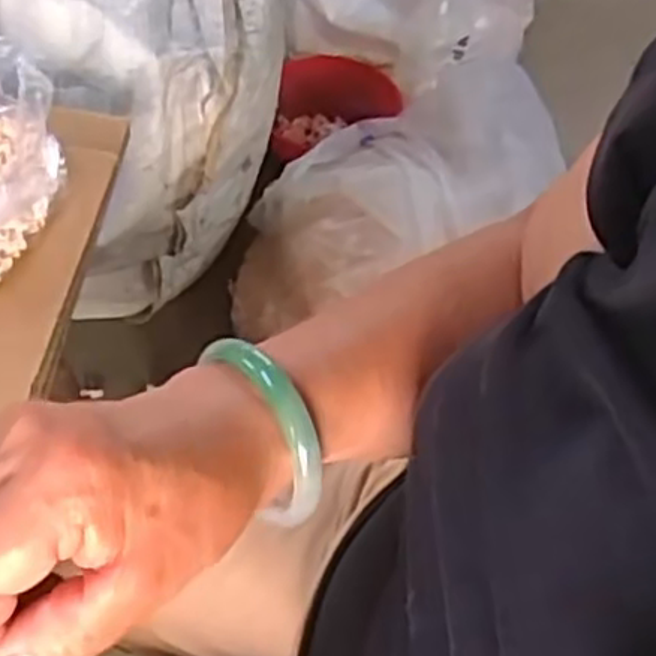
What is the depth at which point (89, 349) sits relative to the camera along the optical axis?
101.4cm

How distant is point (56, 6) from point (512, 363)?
0.523m

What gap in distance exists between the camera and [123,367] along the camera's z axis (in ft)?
3.358

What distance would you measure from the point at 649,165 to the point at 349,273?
25.84 inches

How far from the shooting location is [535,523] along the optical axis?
23.7cm

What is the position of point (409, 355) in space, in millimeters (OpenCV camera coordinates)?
(29, 10, 350)

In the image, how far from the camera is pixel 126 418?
269 mm

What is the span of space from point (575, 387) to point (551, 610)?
58 mm

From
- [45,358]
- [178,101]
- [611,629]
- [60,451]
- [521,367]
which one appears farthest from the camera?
[178,101]

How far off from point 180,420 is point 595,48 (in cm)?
135.8

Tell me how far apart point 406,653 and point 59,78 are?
550 mm

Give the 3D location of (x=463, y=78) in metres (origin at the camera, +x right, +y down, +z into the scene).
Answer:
(0.157, -0.298, 1.129)

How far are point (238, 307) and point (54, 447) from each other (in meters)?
0.782

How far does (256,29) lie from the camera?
0.757 meters

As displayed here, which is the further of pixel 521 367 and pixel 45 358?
pixel 45 358

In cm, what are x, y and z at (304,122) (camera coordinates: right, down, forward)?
(-3.3, -27.2, 122.1)

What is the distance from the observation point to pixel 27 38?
66.9cm

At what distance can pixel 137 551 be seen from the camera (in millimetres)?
255

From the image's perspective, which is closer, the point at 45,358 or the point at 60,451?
the point at 60,451

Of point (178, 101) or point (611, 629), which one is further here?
point (178, 101)

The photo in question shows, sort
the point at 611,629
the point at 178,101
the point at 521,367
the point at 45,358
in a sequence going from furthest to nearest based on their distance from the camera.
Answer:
the point at 178,101 → the point at 45,358 → the point at 521,367 → the point at 611,629

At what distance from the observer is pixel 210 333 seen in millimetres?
1064

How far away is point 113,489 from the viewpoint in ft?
0.808
